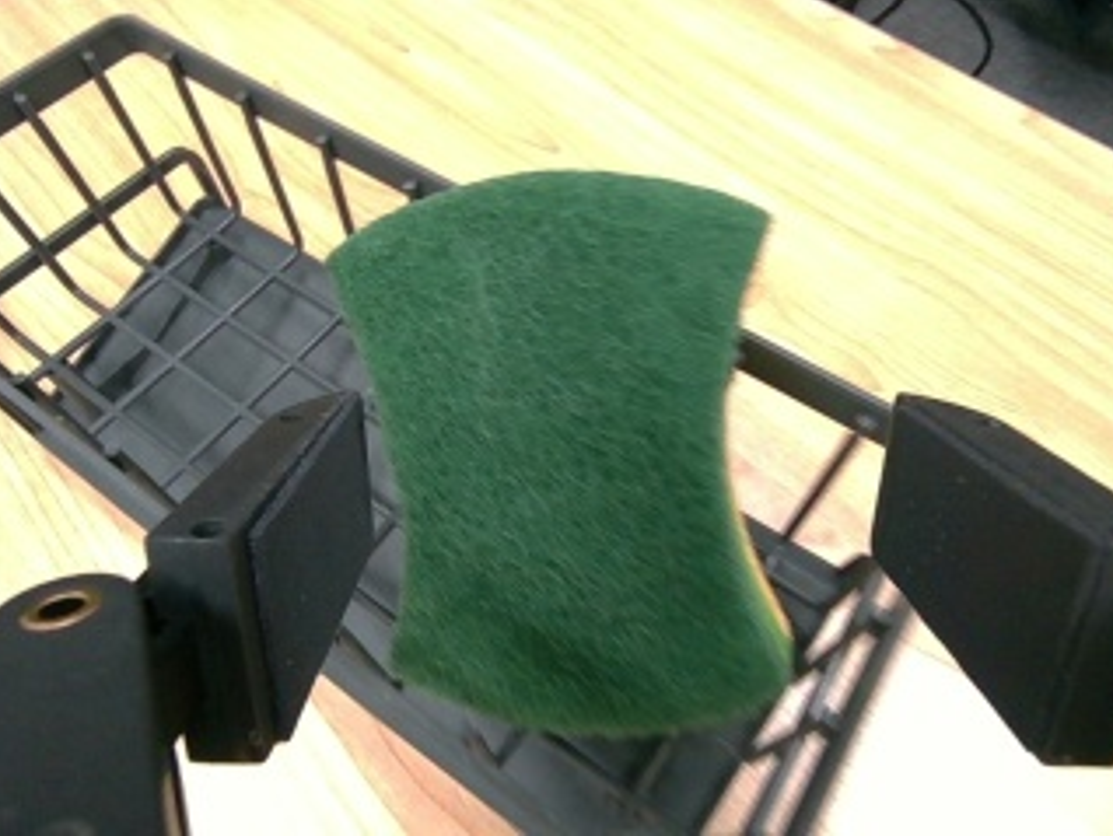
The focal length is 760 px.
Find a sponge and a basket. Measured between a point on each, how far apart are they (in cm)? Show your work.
Sponge: pixel (540, 288), depth ≈ 12.4 cm
Basket: pixel (82, 190), depth ≈ 20.6 cm
Difference across the image ≈ 13.4 cm
Depth difference = 20.6 − 12.4 = 8.2 cm
Total distance = √(difference across the image² + depth difference²) = √(13.4² + 8.2²) = 15.7 cm
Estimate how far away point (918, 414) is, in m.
0.09
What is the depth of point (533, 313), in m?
0.12
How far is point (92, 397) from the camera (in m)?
0.20
